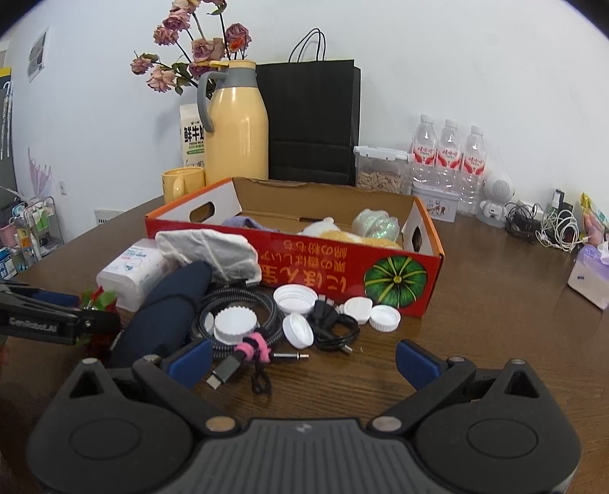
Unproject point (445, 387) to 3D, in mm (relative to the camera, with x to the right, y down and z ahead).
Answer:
(40, 32, 69)

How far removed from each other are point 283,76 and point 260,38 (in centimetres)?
21.3

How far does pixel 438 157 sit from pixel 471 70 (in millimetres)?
264

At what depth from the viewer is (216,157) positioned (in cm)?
51.4

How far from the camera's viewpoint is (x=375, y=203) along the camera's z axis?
441mm

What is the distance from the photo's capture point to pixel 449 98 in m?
0.521

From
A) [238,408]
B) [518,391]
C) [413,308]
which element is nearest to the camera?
[518,391]

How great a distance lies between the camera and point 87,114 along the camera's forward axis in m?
0.859

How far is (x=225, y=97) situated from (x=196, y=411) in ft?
1.857

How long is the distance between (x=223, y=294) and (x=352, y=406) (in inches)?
6.14

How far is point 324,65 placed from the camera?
488mm

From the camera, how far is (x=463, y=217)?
0.585 metres

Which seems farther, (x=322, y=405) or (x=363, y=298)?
(x=363, y=298)

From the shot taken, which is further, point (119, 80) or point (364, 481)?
point (119, 80)

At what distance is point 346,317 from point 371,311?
0.027m

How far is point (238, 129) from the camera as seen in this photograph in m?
0.487

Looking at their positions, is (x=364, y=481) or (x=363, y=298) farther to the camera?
(x=363, y=298)

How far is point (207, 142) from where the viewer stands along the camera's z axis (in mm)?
507

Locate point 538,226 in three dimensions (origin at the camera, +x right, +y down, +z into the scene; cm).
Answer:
(57.1, -11.9, 51.2)

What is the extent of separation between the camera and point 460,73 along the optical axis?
0.476 m

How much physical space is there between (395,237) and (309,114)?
14.69 inches

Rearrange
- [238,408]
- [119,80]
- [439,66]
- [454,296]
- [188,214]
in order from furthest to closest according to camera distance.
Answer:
1. [119,80]
2. [439,66]
3. [188,214]
4. [454,296]
5. [238,408]

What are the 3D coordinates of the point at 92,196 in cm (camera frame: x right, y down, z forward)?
(-105.4, -38.7, 107.3)
